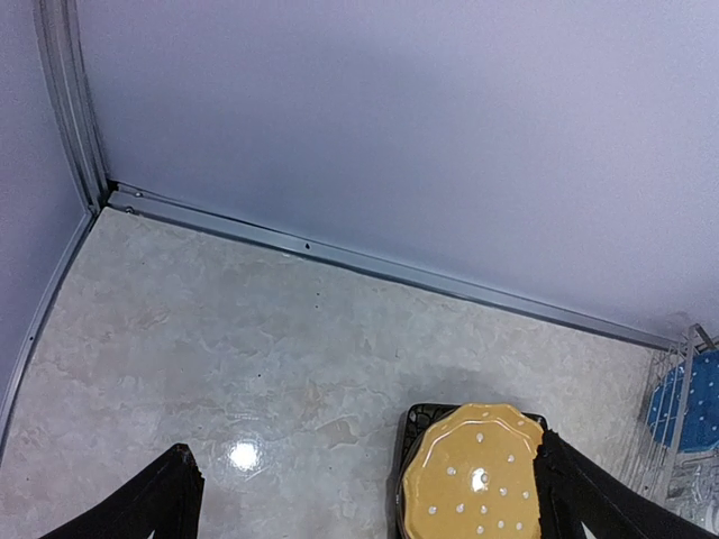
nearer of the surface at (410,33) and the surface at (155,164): The surface at (410,33).
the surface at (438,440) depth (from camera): 355 millimetres.
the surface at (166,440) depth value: 320 millimetres.
